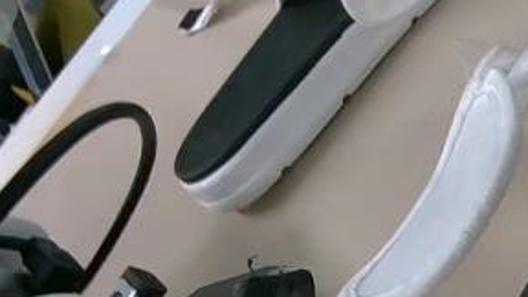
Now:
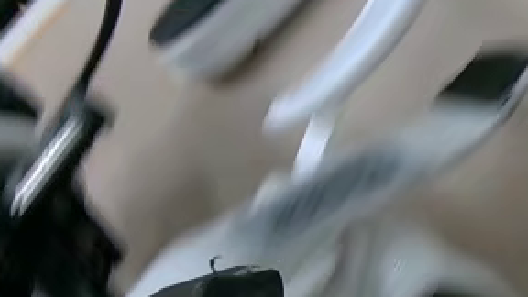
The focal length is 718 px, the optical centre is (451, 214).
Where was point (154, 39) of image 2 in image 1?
[181, 175]
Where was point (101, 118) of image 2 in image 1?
[153, 296]
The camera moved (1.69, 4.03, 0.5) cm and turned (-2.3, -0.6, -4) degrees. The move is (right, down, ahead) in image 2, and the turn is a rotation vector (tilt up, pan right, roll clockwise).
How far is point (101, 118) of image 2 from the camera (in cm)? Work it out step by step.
In image 1: (153, 296)
Lens distortion: small
Without the rotation = (153, 296) rotated by (2.3, 0.6, 4) degrees = (159, 246)
Disparity in y = 246 - 118 = 128 px
Pixels from centre = 246 - 214 = 32 px
Depth = (focal length * move down - pixels from centre * move ahead) / disparity = (718 * 4.03 - 32 * 0.5) / 128 = (2893.54 - 16) / 128 = 2877.54 / 128 = 22.5 cm
